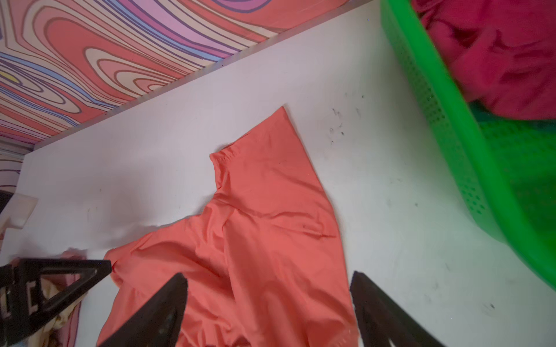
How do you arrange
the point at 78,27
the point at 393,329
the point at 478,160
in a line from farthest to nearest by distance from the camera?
the point at 78,27 > the point at 478,160 > the point at 393,329

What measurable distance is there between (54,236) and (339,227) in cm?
57.2

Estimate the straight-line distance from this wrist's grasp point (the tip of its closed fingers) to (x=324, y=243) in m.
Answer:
0.153

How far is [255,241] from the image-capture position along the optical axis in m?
0.264

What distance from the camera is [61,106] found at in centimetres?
45.5

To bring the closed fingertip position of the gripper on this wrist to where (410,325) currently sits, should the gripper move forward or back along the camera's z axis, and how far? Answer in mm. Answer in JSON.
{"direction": "back", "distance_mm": 33}

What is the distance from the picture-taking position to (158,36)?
1.131 ft

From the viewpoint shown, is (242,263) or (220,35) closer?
(242,263)

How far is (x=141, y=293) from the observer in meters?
0.296

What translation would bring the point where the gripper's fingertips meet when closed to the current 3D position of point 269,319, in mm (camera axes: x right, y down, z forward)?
(3, 111, 135)

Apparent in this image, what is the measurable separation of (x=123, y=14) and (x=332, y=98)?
0.350 m

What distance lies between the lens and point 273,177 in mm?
279

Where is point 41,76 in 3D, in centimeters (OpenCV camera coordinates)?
(-44.5, -17.9, 38.4)

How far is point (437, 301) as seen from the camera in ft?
0.620

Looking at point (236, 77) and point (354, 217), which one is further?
point (236, 77)

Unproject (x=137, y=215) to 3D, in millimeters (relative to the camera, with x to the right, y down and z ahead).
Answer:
(-231, 72, 348)

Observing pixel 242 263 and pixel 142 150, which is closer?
pixel 242 263

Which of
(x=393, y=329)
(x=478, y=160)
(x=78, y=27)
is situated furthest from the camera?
(x=78, y=27)

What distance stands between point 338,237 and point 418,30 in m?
0.195

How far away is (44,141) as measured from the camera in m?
0.554

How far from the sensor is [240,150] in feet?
1.007

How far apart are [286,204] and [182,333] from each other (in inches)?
8.76

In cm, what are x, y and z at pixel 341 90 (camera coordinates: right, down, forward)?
(10.5, -10.9, 27.4)

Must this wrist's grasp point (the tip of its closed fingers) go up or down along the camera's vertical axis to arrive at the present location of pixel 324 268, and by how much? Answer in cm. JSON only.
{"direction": "down", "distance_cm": 5.4}

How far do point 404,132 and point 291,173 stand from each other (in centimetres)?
14.5

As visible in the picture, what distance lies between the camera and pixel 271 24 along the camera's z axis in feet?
1.139

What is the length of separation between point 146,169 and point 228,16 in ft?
0.961
